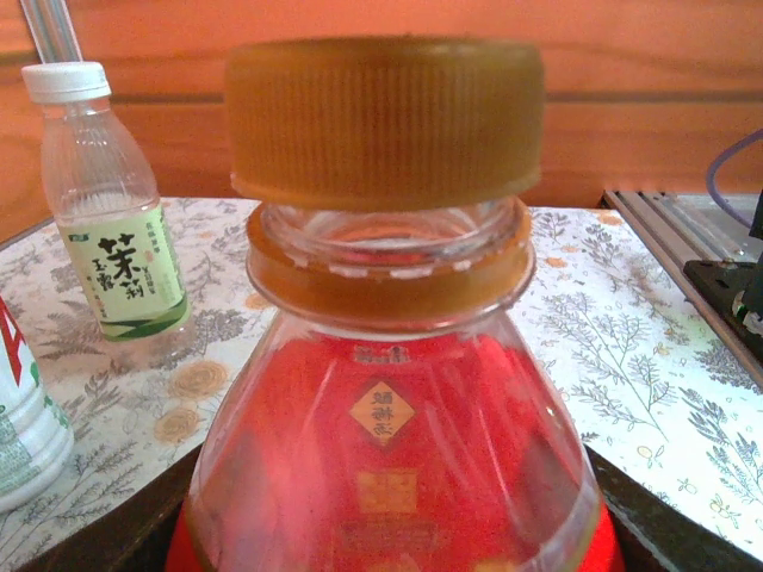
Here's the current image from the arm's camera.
Euclidean distance the red bottle at pixel <390, 435> to the white cap at pixel <64, 82> (millimeters):
283
